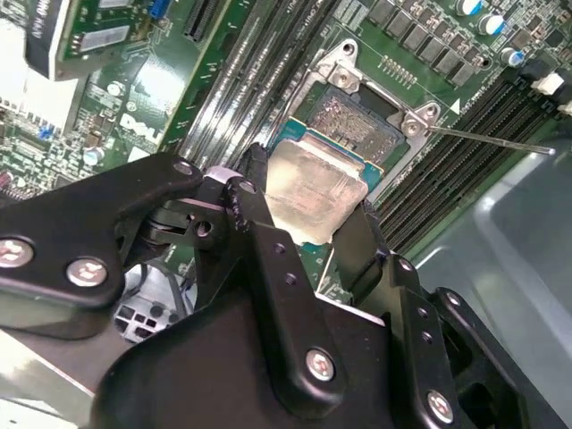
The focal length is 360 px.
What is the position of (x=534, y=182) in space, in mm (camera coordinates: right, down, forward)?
(138, -17, 193)

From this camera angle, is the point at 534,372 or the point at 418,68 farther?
the point at 418,68

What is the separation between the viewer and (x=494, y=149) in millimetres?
197

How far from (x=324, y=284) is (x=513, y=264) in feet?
0.402

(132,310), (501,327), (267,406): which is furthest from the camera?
(132,310)

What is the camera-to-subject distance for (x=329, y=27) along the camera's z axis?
6.66 inches

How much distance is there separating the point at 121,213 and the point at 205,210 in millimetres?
29

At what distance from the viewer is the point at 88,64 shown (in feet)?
0.465

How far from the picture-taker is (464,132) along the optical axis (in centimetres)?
19.3

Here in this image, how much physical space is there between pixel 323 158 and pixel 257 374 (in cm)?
9.4

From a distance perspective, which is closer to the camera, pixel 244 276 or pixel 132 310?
pixel 244 276

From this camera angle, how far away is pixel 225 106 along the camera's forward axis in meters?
0.190

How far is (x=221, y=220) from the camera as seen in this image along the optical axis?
106 mm

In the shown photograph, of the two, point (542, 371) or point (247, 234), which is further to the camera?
point (542, 371)

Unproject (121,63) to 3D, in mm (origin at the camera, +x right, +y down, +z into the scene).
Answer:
(-85, -78, 183)

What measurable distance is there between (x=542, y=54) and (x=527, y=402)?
0.162 meters

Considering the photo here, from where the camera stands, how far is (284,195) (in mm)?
147

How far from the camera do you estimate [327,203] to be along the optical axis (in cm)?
14.9

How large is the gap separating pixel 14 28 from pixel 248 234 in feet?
0.579

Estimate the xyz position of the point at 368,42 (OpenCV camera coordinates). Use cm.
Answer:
(4.1, -8.3, 17.2)

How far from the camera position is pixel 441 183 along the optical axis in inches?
8.30

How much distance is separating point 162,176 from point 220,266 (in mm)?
29

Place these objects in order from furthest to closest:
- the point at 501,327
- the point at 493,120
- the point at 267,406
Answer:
the point at 493,120 → the point at 501,327 → the point at 267,406
